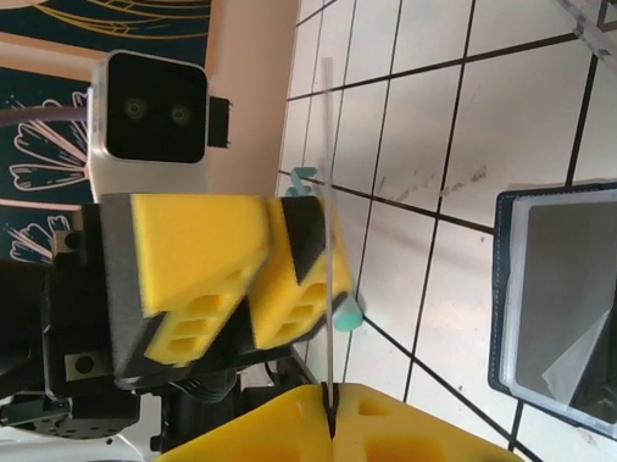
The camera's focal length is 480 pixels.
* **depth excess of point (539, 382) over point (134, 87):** 43 mm
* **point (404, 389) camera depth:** 339 mm
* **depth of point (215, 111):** 212 mm
